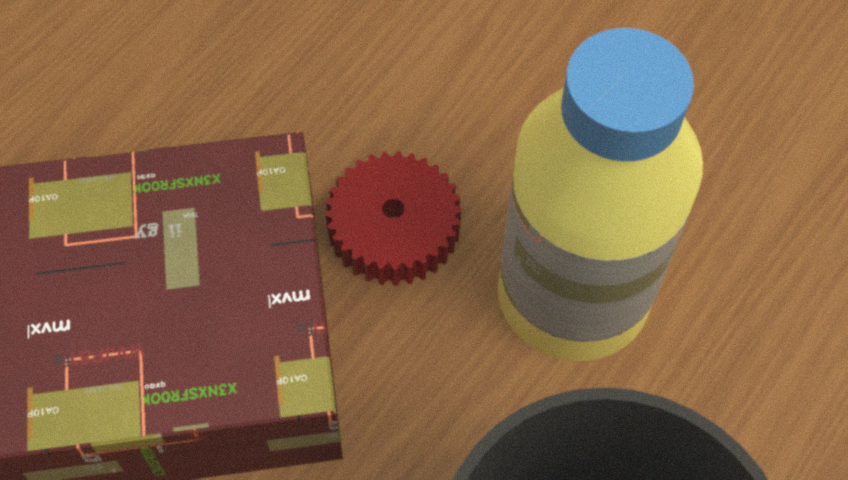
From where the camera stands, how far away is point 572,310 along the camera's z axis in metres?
0.351

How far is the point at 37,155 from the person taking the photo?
0.416 meters

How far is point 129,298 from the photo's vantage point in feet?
1.139

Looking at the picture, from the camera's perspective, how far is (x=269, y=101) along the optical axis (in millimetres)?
427

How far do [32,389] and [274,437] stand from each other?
6.6 cm

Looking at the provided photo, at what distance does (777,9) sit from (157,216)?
0.775 ft

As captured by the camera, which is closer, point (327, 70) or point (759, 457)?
point (759, 457)

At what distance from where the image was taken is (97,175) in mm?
366

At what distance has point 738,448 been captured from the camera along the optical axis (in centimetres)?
29.1

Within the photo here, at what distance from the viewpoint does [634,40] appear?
29.8 cm

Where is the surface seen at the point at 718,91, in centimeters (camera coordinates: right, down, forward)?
(10.2, -5.2, 43.1)

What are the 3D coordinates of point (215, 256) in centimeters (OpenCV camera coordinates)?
(-6.0, 0.5, 35.4)

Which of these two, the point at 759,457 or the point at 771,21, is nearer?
the point at 759,457

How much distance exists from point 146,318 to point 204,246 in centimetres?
2.7

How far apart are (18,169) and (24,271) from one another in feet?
0.113

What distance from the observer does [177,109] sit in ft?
1.396

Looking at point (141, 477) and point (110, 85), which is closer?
point (141, 477)
